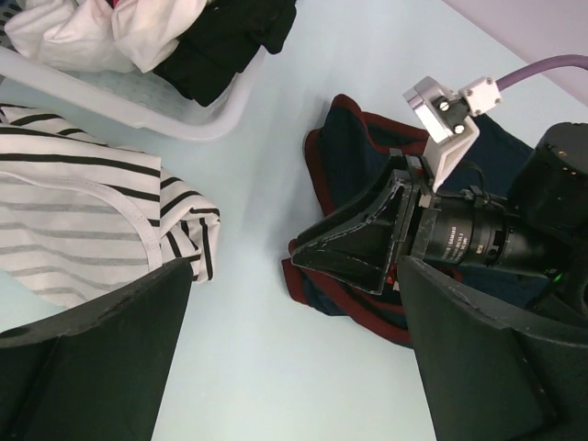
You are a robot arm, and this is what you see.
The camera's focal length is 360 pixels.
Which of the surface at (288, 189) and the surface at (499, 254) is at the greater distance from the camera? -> The surface at (288, 189).
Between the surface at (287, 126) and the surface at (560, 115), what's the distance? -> About 54.8cm.
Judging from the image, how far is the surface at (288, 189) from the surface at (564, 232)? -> About 25.2cm.
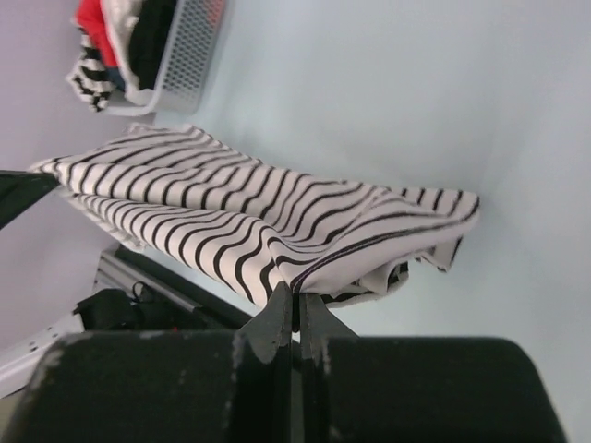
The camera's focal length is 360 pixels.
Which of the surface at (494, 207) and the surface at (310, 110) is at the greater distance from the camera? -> The surface at (310, 110).
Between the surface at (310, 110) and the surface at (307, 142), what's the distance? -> About 4.8cm.
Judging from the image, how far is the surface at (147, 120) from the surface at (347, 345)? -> About 85.9cm.
